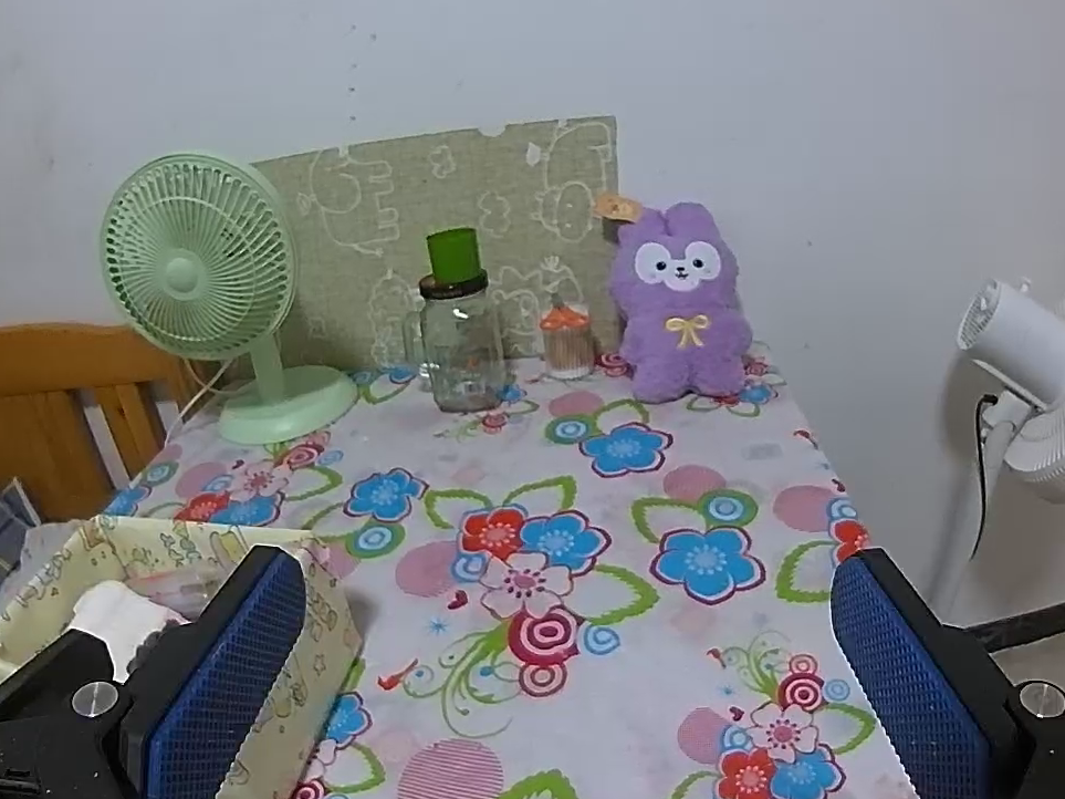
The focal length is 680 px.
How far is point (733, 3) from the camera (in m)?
0.674
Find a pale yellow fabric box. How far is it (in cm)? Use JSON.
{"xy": [290, 726], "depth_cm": 30.7}
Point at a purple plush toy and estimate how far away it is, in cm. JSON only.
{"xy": [682, 305], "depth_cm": 69.0}
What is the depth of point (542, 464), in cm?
61.1
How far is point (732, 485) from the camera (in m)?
0.551
